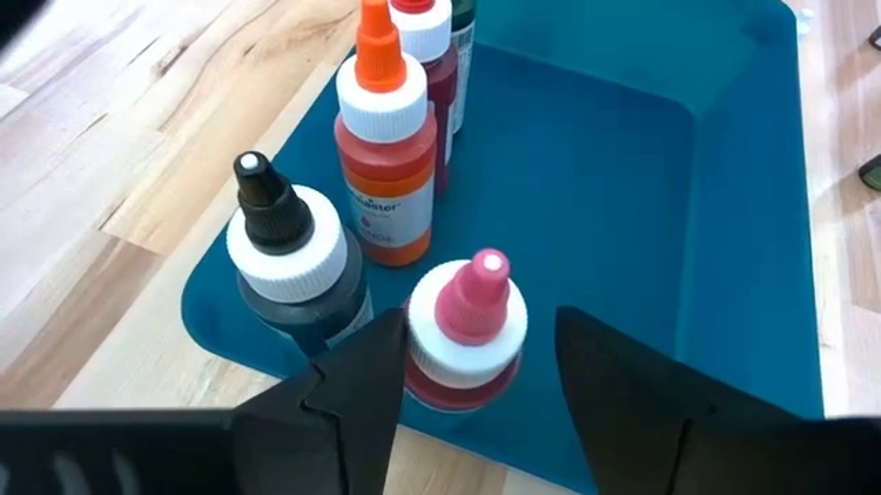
Q: To sit in the horizontal centre of the image, should the cap at (285, 238) move right or left?
A: Right
Q: Toward which side edge of the image should the orange bottle at (387, 124) be moved to line up with the gripper?
A: Right
Q: The orange bottle at (387, 124) stays put; to reach it, must the pink-capped bottle at (465, 307) move farther from the camera or closer to it?
A: Farther
Q: Horizontally in the image, is the pink-capped bottle at (465, 307) on the left or the right of the cap at (285, 238)?
A: Right
Q: Which vertical direction in the image is the pink-capped bottle at (465, 307) from the orange bottle at (387, 124)? Answer up or down.
A: Down
